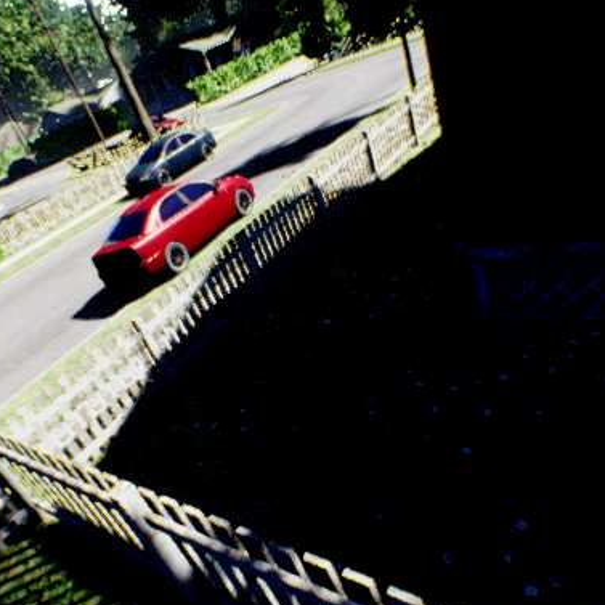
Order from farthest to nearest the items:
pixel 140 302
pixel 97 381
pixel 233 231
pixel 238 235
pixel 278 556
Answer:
1. pixel 233 231
2. pixel 140 302
3. pixel 238 235
4. pixel 97 381
5. pixel 278 556

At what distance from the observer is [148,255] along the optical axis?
36.3 ft

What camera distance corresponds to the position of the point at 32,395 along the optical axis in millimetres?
8846

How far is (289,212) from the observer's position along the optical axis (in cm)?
1004

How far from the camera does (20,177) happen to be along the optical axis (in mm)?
61681

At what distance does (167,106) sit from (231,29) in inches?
465

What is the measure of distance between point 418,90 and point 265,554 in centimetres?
1393

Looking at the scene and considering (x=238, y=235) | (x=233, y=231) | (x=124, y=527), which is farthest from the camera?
(x=233, y=231)

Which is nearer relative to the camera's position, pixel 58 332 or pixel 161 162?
pixel 58 332

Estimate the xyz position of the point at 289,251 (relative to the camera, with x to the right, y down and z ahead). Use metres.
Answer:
(-0.29, -0.96, 10.05)

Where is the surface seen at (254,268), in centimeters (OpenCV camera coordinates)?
(-89, -57, 909)

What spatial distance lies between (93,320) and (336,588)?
33.4 ft

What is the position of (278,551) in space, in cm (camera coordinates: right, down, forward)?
(-14, 138, 273)

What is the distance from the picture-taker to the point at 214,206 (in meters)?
12.8

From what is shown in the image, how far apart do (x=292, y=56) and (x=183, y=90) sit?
1650cm

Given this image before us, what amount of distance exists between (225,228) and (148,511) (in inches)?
419

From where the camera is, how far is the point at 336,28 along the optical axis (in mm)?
40471

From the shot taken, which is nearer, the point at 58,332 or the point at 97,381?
the point at 97,381

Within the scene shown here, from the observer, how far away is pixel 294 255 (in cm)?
1010

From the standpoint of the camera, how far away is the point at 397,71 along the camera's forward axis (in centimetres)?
2665

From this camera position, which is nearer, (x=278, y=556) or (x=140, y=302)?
(x=278, y=556)

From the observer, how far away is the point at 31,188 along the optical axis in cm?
4408

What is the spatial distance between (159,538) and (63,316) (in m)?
9.95
